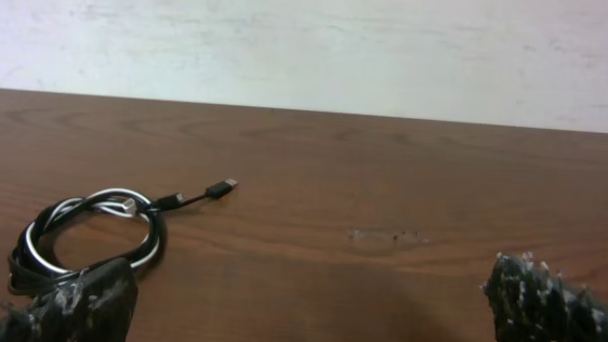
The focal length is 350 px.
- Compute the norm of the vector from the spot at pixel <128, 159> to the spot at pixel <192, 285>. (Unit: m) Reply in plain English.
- It comes to 0.240 m.
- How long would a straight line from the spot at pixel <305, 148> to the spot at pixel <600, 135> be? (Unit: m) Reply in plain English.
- Estimated: 0.484 m.
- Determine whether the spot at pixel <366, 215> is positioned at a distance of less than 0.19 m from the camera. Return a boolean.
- False
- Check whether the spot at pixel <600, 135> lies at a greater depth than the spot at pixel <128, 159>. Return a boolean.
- True
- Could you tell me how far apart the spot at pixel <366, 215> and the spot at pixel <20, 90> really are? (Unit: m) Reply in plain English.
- Approximately 0.681 m.
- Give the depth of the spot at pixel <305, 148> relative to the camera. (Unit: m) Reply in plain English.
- Its depth is about 0.494 m.
